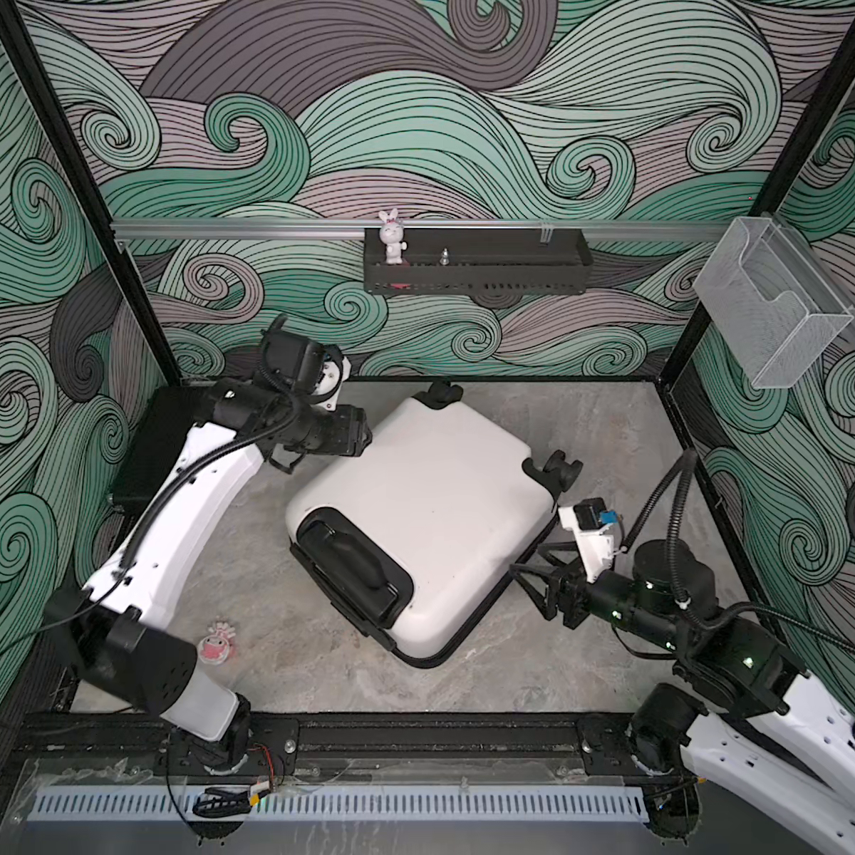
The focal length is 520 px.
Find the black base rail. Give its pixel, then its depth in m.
(284, 744), 0.744 m
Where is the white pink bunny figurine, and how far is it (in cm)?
(391, 230), 90.1 cm
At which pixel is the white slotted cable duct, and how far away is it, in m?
(160, 802), 0.709 m
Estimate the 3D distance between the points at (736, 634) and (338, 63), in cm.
90.9
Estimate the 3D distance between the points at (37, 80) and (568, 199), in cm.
87.5
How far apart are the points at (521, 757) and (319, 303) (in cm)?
89.9
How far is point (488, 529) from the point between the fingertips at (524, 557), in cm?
6.7
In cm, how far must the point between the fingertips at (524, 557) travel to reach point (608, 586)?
12.4
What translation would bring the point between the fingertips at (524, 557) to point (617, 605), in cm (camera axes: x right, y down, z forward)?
7.7, 2.4, -11.4
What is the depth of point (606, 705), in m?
0.790
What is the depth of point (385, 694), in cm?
79.6
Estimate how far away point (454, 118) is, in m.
0.841
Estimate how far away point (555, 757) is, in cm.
74.3
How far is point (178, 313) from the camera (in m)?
1.153
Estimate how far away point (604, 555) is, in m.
0.608
